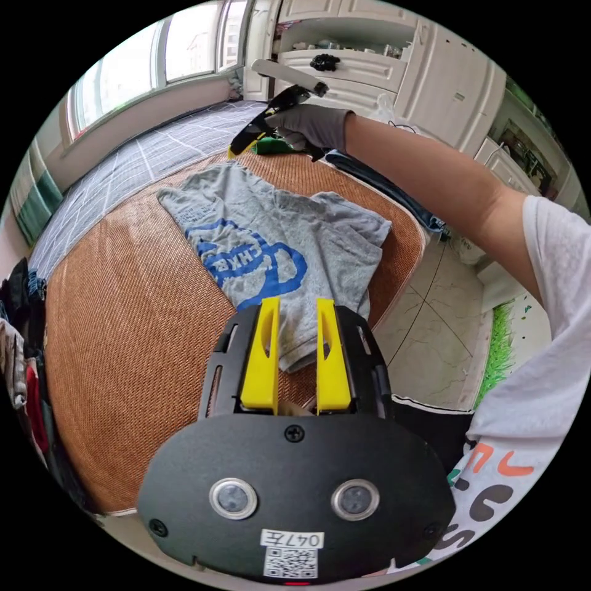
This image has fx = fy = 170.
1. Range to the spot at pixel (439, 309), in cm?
150.8 centimeters
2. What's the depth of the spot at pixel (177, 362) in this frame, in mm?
304 millimeters
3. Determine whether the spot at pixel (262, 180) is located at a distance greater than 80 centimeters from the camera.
No
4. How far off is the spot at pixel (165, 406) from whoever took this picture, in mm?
259 millimeters
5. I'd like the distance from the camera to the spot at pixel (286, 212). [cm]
51.1 centimeters
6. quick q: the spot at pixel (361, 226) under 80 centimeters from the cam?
Yes
